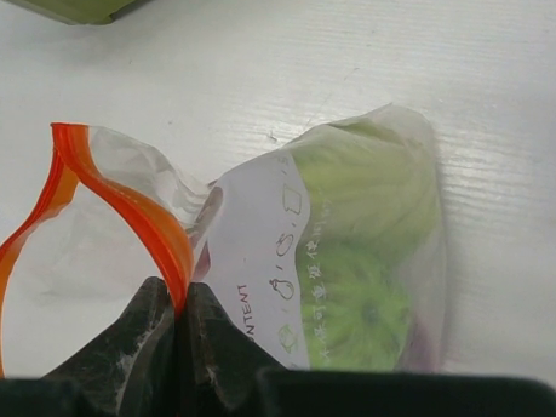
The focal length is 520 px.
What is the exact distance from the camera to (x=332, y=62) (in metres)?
0.381

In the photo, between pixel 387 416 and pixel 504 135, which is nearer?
pixel 387 416

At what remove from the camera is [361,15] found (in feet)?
1.232

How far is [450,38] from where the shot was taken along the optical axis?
0.357 meters

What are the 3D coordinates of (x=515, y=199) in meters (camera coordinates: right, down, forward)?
(0.139, -0.005, 0.342)

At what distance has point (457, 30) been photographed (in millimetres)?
356

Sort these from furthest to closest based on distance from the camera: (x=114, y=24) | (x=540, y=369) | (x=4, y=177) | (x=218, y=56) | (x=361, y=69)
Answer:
(x=4, y=177) > (x=114, y=24) > (x=218, y=56) > (x=361, y=69) > (x=540, y=369)

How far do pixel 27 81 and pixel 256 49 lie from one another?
0.240 m

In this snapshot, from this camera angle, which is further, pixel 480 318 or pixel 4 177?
pixel 4 177

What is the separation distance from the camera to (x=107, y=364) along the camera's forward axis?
81 millimetres

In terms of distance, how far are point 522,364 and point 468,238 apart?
0.080 metres

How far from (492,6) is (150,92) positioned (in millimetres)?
251

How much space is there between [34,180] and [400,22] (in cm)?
34.4

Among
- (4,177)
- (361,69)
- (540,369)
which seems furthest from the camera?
(4,177)

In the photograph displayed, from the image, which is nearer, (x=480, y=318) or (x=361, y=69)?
(x=480, y=318)

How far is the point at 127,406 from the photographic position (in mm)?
65

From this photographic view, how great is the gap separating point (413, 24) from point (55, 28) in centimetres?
31.9

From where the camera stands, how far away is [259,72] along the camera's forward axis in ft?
1.309

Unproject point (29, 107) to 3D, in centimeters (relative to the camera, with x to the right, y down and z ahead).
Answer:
(-24.2, -10.0, 47.9)

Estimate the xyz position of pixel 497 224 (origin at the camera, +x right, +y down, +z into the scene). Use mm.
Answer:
(130, 10, 344)

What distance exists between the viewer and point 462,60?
1.163 feet

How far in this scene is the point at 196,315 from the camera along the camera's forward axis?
0.111m

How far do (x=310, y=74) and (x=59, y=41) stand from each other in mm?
249
